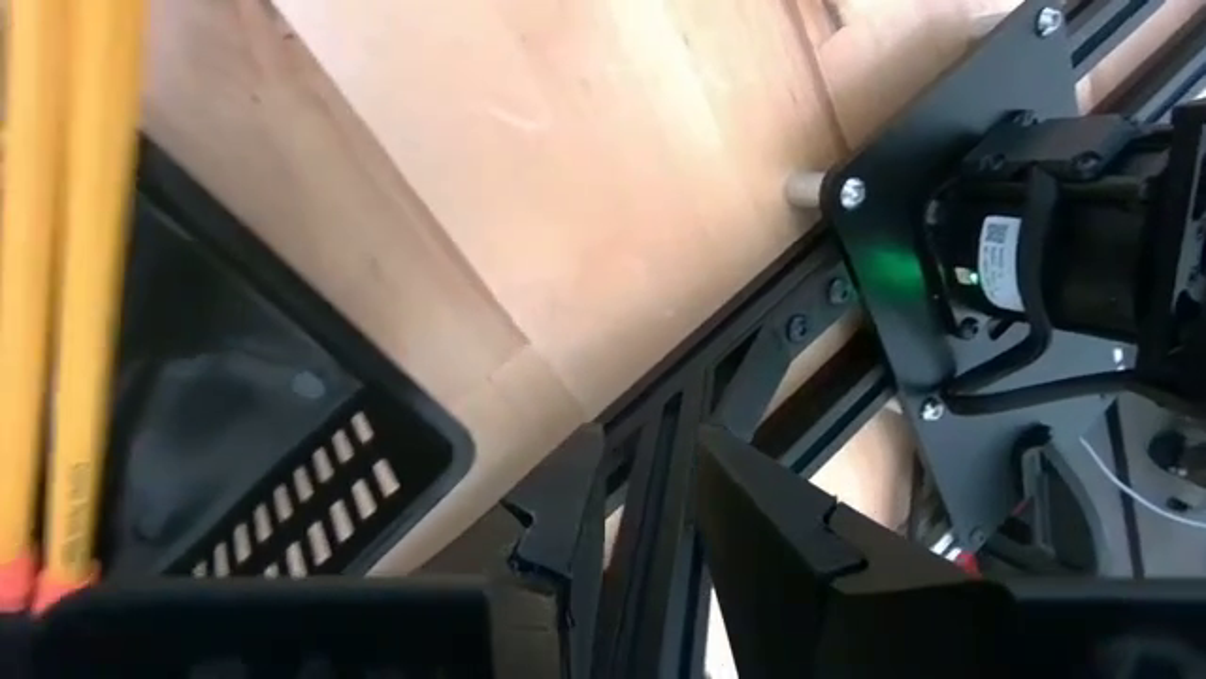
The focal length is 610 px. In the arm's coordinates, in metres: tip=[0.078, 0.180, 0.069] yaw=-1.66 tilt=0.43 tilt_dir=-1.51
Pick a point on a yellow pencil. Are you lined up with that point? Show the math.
Yellow pencil: pixel (72, 564)
Where the gripper would land: (513, 326)
Error right in the image ≈ -0.111 m
Error up in the image ≈ -0.039 m
Image right, in the arm's axes = (cos(yaw), sin(yaw)) = (cos(-1.66), sin(-1.66)) = (-0.089, -0.996)
Image up, in the arm's axes = (-sin(yaw), cos(yaw)) = (0.996, -0.089)
Move = error right · image right + error up · image up = -0.111 · (-0.089, -0.996) + (-0.039) · (0.996, -0.089) = (-0.029, 0.114) m
New position = tip + move = (0.078, 0.180) + (-0.029, 0.114) = (0.049, 0.294) m
Length of the move = √((-0.029)² + 0.114²) = 0.118 m
Lined up (within 0.02 m)? 0.118 ≥ 0.02, so no
